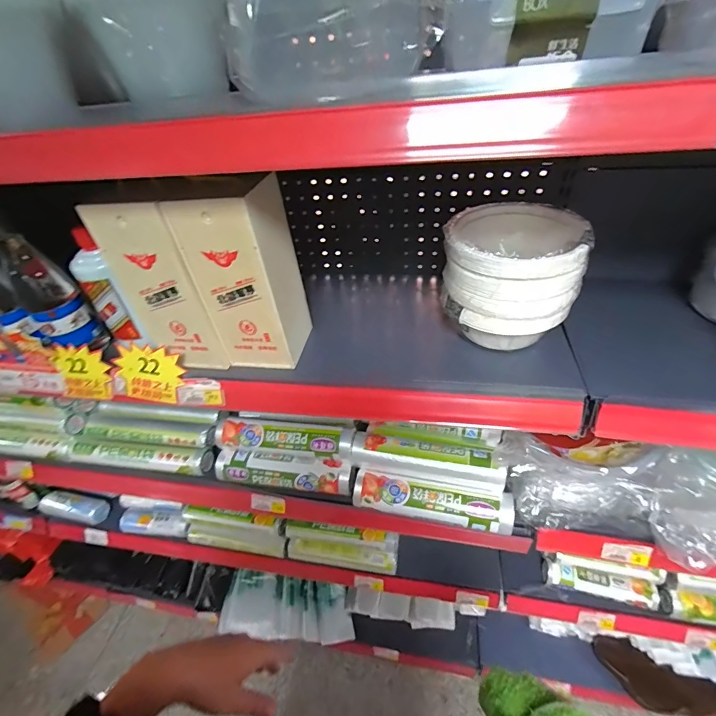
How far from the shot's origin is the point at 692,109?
24.7 cm

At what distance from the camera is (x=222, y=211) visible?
1.272 feet

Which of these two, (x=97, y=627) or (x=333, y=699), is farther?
(x=97, y=627)

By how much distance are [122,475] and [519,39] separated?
2.929ft

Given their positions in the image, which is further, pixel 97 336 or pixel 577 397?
pixel 97 336

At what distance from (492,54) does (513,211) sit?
224 mm

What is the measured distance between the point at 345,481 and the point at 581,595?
1.845ft

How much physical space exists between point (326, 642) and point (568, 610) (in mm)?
640

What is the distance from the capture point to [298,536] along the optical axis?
84.9 cm

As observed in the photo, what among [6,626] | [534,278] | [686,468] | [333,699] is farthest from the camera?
[6,626]

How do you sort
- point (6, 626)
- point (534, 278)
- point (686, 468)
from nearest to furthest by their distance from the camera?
point (534, 278) < point (686, 468) < point (6, 626)

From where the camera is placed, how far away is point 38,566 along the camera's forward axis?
124.7cm

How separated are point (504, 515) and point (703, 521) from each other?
265 millimetres

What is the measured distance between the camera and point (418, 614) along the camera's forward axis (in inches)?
41.98

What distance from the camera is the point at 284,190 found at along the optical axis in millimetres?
620

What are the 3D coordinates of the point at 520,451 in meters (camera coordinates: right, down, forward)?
(0.246, 0.142, 0.569)

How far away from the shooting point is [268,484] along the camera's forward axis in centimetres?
67.2

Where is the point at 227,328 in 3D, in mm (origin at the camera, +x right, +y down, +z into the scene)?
(-169, -39, 488)

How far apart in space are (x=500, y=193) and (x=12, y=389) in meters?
0.808

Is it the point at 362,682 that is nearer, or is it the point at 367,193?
the point at 367,193

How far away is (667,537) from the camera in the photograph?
55.0 cm

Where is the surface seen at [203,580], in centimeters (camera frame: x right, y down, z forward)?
(-46.6, 67.0, 113.5)

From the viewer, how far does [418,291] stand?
654mm
